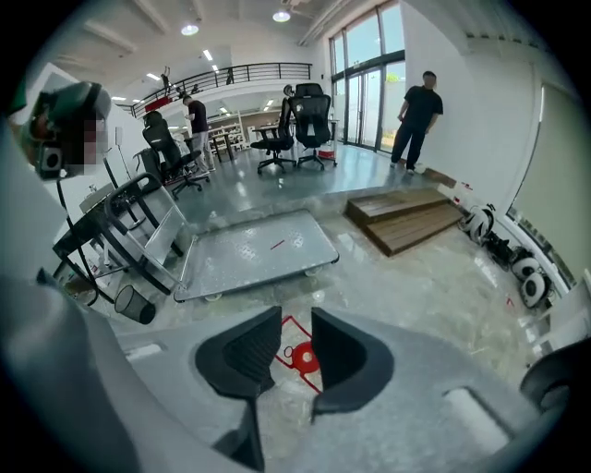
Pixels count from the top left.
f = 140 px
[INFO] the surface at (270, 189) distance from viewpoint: 1.4 m
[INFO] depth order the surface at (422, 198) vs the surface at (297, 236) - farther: The surface at (422, 198)
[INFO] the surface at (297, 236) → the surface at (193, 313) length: 0.9 m
